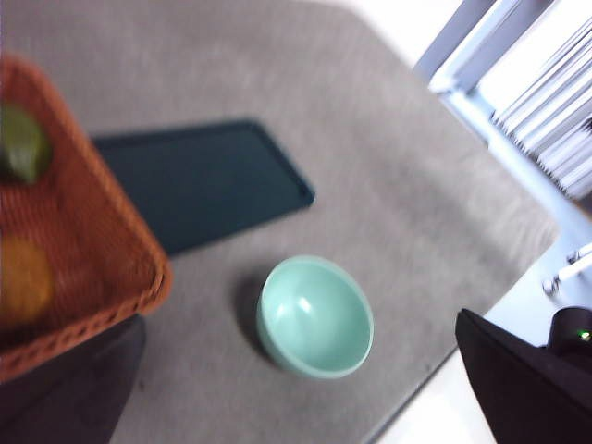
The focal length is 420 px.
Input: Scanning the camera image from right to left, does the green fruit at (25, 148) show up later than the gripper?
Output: yes
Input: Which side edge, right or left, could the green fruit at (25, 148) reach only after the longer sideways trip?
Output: right
